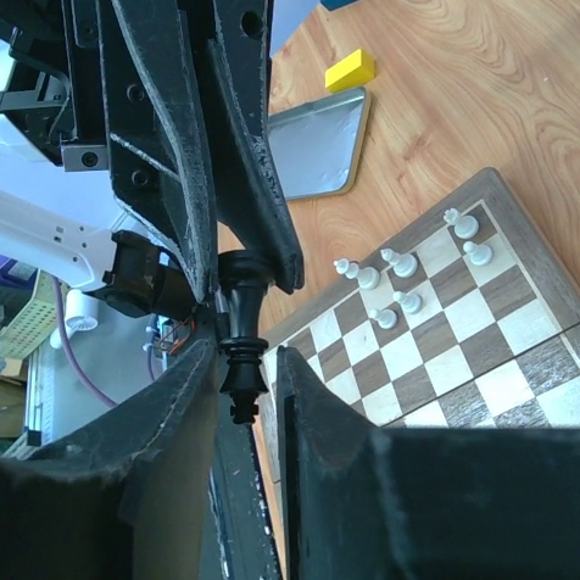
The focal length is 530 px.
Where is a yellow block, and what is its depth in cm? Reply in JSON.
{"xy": [352, 72], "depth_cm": 56.0}
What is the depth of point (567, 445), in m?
0.034
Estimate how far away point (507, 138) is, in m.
0.423
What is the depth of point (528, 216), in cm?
37.0
